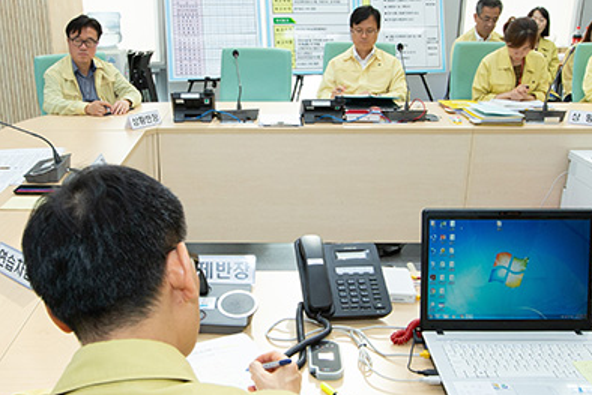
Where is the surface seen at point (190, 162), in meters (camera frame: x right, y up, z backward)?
(-0.54, 0.18, -2.92)

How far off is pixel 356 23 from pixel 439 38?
79.3 inches

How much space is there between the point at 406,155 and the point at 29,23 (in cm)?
302

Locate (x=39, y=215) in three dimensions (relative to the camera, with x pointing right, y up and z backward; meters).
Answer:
(-0.33, -0.02, -0.74)

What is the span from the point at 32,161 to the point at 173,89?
11.0 ft

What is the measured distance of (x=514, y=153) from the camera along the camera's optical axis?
9.77 feet

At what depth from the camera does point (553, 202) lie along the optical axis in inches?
121

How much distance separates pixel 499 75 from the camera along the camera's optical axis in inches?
150

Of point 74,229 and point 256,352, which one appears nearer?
point 74,229

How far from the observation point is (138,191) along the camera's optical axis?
757 mm

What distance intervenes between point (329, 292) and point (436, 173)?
182 centimetres

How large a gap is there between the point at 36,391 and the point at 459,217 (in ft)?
2.82

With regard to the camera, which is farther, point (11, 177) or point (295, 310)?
point (11, 177)

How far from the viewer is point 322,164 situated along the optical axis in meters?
2.92

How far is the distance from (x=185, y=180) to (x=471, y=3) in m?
3.92

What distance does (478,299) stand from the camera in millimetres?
1240

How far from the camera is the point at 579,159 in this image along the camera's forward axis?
289 centimetres

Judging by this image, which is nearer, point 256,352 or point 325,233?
point 256,352

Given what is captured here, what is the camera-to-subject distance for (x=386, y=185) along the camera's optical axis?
297 cm

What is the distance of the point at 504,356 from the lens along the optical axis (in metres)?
1.17

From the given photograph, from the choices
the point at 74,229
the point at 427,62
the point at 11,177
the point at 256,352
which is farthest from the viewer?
the point at 427,62

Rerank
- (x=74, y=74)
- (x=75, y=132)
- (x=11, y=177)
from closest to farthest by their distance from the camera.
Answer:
(x=11, y=177) < (x=75, y=132) < (x=74, y=74)

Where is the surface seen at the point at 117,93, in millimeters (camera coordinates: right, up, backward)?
(-1138, 662, -3651)
